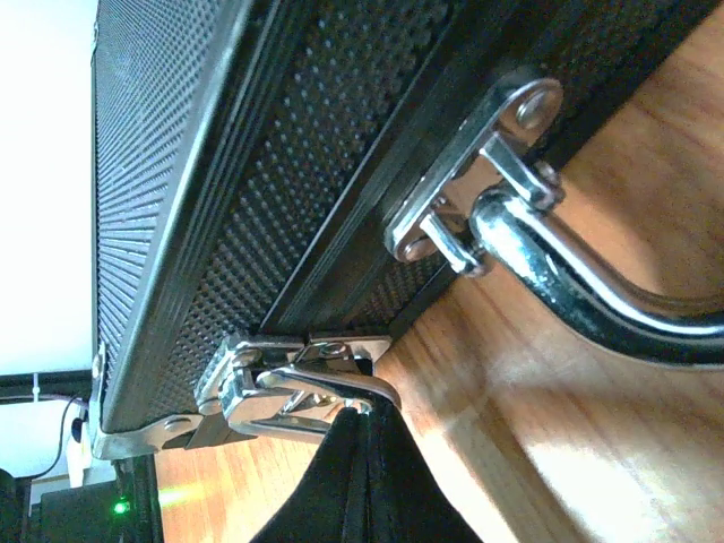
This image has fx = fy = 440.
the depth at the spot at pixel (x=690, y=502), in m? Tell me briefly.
Estimated at 0.065 m.
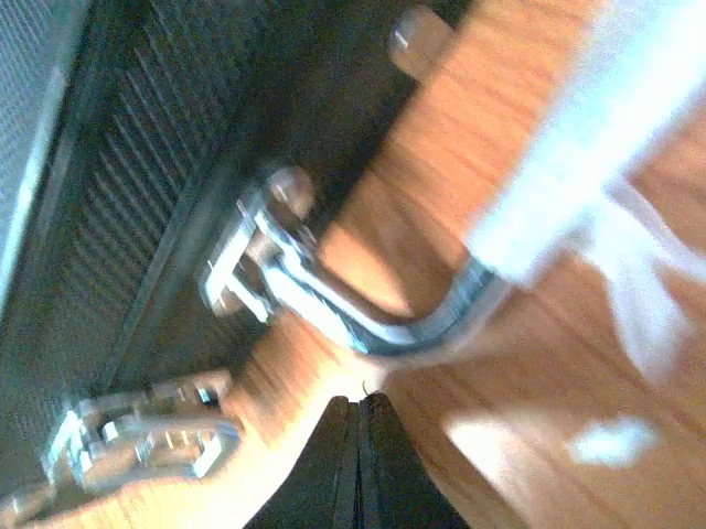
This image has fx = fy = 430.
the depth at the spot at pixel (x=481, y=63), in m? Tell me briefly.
Estimated at 0.078 m.
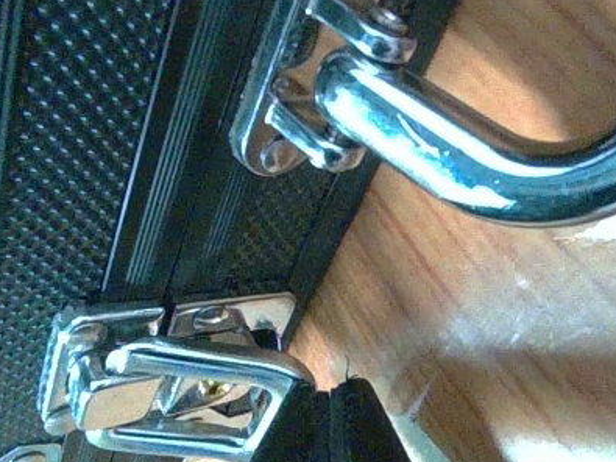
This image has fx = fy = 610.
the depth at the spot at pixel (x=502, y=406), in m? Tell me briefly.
Estimated at 0.082 m.
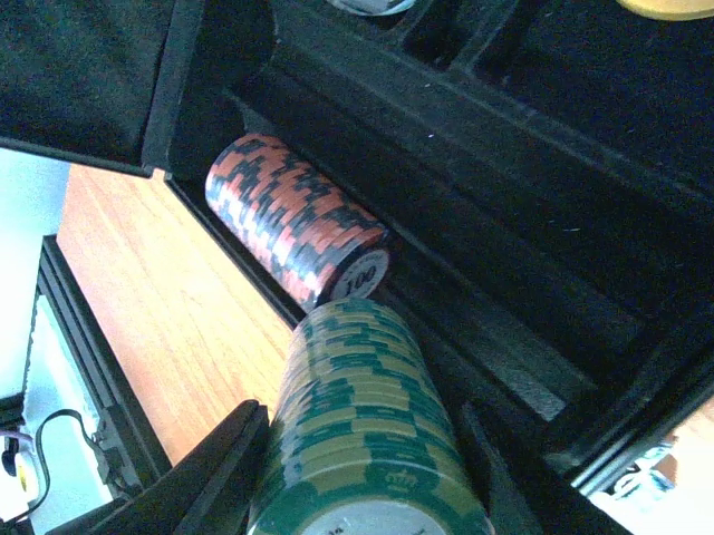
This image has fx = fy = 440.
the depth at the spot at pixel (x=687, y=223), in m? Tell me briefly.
Estimated at 0.093 m.
